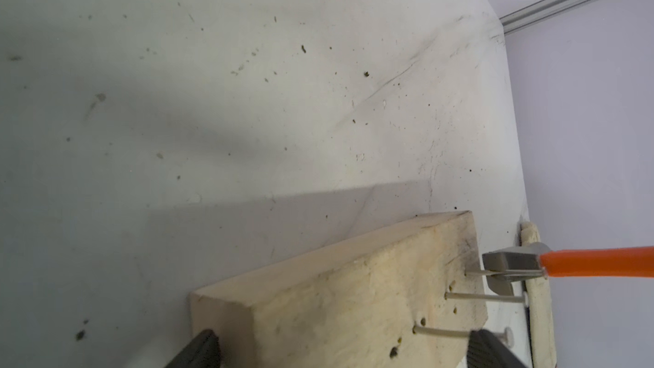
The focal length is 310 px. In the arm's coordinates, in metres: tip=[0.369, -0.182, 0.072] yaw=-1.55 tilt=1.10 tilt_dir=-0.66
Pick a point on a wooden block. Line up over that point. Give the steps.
Wooden block: at (346, 310)
Spot straight below the gripper: (320, 342)
Error right in the image: about 0.013 m
Error up in the image: about 0.008 m
Image right, in the arm's axes = (cos(yaw), sin(yaw)) = (cos(-1.55), sin(-1.55)) = (0.021, -1.000)
Image up, in the arm's axes = (-sin(yaw), cos(yaw)) = (1.000, 0.021)
Move = error right * image right + error up * image up = 0.013 * (0.021, -1.000) + 0.008 * (1.000, 0.021) = (0.008, -0.013) m
Target = tip + move = (0.369, -0.182) + (0.008, -0.013) = (0.377, -0.195) m
Length of the move = sqrt(0.008^2 + (-0.013)^2) = 0.015 m
Already lined up (within 0.02 m)? 0.015 < 0.02, so yes
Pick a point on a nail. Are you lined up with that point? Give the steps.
Nail: at (475, 271)
Spot straight below the gripper: (320, 342)
Error right in the image: about 0.158 m
Error up in the image: about 0.021 m
Image right, in the arm's axes = (cos(yaw), sin(yaw)) = (cos(-1.55), sin(-1.55)) = (0.021, -1.000)
Image up, in the arm's axes = (-sin(yaw), cos(yaw)) = (1.000, 0.021)
Move = error right * image right + error up * image up = 0.158 * (0.021, -1.000) + 0.021 * (1.000, 0.021) = (0.024, -0.158) m
Target = tip + move = (0.369, -0.182) + (0.024, -0.158) = (0.393, -0.340) m
Length of the move = sqrt(0.024^2 + (-0.158)^2) = 0.160 m
Lined up (within 0.02 m)? 0.160 >= 0.02, so no
